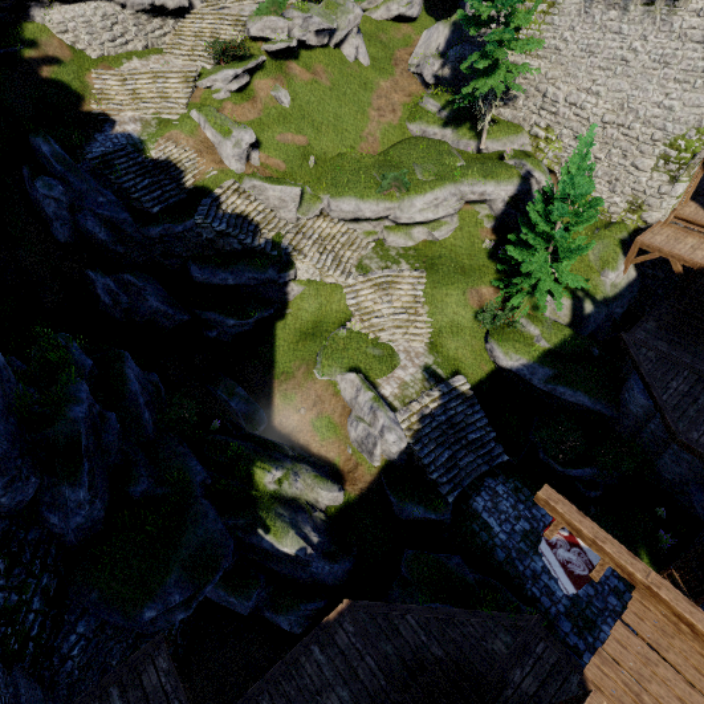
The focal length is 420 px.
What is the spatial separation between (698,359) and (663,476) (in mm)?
5127

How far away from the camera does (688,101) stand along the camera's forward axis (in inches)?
740

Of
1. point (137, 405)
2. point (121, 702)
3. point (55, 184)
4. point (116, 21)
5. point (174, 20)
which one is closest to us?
point (121, 702)

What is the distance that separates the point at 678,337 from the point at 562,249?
6.51 m

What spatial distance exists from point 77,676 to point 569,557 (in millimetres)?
12588

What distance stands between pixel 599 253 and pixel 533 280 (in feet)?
18.2

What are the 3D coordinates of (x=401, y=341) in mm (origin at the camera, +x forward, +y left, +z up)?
(21005, -2420, 575)

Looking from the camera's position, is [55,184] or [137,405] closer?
[137,405]

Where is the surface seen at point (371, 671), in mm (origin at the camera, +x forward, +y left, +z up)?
(11453, -509, -8234)

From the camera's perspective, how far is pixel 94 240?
1892 centimetres

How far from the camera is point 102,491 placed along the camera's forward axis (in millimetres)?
12137

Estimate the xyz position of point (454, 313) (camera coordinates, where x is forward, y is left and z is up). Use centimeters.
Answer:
(2095, -504, 195)

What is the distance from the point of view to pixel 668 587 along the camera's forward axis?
6.80 meters

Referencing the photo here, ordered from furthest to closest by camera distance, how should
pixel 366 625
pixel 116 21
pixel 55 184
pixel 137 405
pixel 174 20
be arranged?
pixel 174 20
pixel 116 21
pixel 55 184
pixel 137 405
pixel 366 625

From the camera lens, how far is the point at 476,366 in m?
20.7

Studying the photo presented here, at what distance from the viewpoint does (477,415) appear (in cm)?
1910

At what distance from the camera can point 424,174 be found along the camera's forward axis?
2259 centimetres

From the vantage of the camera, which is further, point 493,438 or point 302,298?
point 302,298

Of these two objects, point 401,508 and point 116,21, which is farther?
point 116,21

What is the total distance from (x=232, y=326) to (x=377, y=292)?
7420mm

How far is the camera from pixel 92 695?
30.9ft

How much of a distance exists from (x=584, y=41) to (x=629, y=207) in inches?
340

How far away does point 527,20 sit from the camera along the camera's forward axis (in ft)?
64.3
